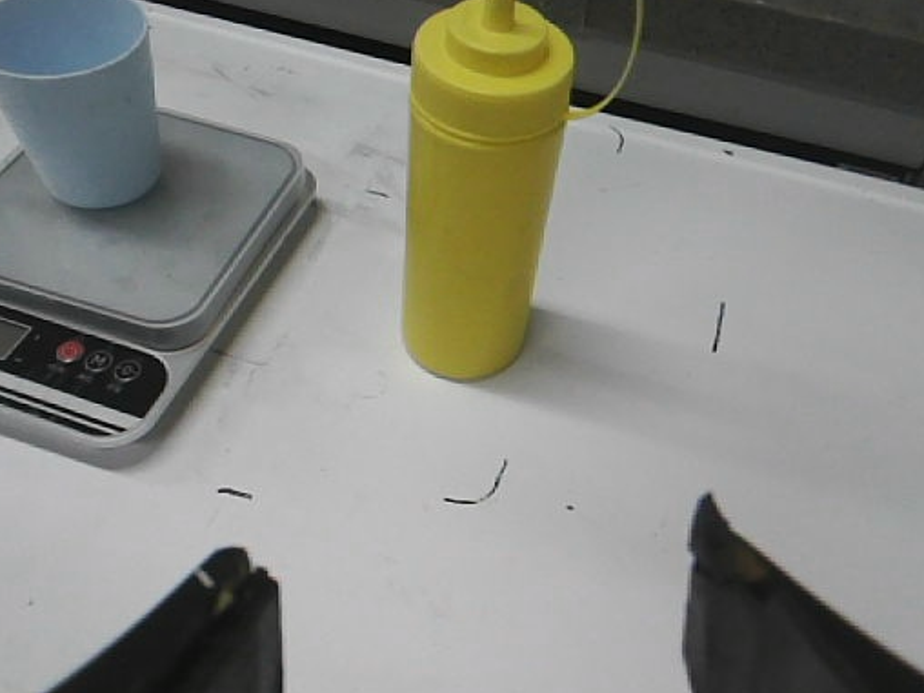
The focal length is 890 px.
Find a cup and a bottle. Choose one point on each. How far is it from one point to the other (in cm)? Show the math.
Cup: pixel (62, 50), depth ≈ 43.1 cm
Bottle: pixel (492, 62), depth ≈ 32.1 cm
Gap across the image ≈ 20.5 cm
Depth gap = 43.1 - 32.1 = 11.0 cm
Straight-line distance = sqrt(gap across the image^2 + depth gap^2) = sqrt(20.5^2 + 11.0^2) = 23.3 cm
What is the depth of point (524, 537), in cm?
39.6
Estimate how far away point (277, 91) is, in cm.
58.6
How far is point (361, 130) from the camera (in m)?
0.568
